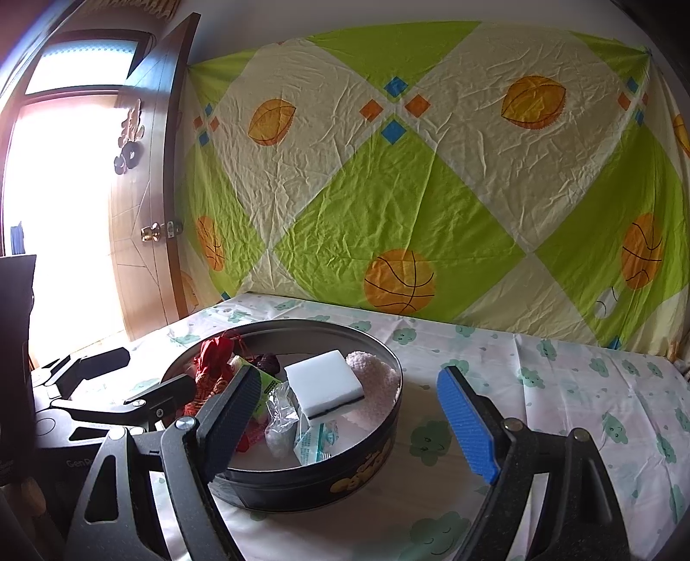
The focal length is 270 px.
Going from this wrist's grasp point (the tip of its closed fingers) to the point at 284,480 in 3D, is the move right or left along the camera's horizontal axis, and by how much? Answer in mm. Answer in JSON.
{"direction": "left", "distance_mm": 45}

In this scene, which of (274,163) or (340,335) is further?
(274,163)

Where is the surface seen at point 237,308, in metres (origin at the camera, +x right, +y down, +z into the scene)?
(-0.273, 0.027, 0.617)

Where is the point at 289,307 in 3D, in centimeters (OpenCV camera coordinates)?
(-14.1, 2.4, 62.5)

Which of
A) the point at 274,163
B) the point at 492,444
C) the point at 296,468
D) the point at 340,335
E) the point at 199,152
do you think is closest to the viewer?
the point at 492,444

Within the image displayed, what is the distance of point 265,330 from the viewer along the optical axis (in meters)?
0.38

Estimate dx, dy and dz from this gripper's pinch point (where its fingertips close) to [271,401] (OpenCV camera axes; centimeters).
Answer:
(-6.9, 5.6, 8.5)

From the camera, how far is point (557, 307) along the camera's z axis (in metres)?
0.41

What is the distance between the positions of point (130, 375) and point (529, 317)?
74.6 centimetres

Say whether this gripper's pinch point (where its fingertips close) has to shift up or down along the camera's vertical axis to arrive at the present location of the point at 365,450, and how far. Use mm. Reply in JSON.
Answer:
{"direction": "down", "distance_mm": 81}

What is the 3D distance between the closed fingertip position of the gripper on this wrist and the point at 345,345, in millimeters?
245

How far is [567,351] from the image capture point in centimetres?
37.1

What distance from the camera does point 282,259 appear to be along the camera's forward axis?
612mm

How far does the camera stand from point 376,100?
0.40 meters

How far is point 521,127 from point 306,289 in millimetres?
576

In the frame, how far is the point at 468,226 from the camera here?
1.378ft

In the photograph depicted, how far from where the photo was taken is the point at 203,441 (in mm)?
67

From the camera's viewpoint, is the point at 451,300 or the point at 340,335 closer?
the point at 340,335

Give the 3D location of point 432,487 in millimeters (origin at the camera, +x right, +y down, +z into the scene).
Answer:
(76, 172, 186)

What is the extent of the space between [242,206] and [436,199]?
46.4cm

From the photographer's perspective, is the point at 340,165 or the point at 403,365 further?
the point at 340,165

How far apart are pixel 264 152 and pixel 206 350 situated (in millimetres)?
496

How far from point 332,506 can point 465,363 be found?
0.975 feet

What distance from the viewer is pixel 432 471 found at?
0.20 metres

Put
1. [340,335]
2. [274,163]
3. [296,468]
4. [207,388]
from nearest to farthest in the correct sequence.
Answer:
[296,468]
[207,388]
[340,335]
[274,163]

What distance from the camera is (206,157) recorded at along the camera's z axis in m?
0.61

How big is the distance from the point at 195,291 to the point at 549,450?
102.0 cm
